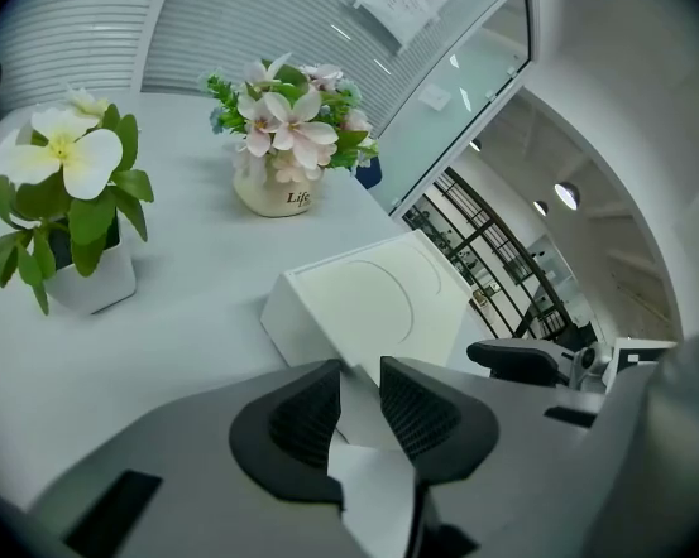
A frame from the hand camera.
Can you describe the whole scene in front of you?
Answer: You are looking over a white table holding two potted flower arrangements and a white box, with your gripper fingers right in front of the box. Behind the table is a glass partition with blinds, and to the right a bright indoor space with ceiling lamps and a dark-framed grid of windows can be seen. The view is tilted and distorted by a wide-angle lens.
please estimate depth for the box at pixel x=373, y=308
[feet]
Answer: 0.5ft
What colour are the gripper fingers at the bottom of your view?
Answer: Black
Measure the straight-line distance from the spot at x=475, y=176 to the spot at x=353, y=342. [feet]
Answer: 16.7ft
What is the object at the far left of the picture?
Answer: It is a plant with a large pale flower and green leaves in a small white pot.
